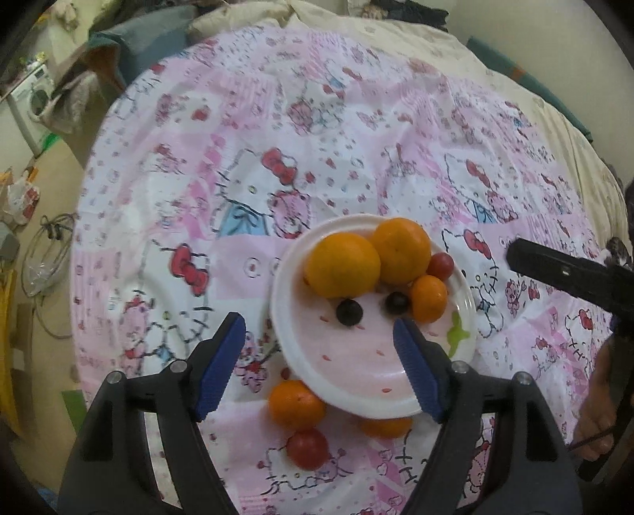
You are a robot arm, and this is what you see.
the surface at column 432, row 180 vs the surface at column 347, row 400 closest: the surface at column 347, row 400
the surface at column 313, row 83 camera depth: 346 millimeters
range the surface at column 347, row 400 to the surface at column 319, row 448: 48 millimeters
the surface at column 198, row 381 distance to camera: 65 millimeters
camera depth of the surface at column 319, row 448: 143 millimeters
the surface at column 149, row 299 camera distance: 174 millimeters
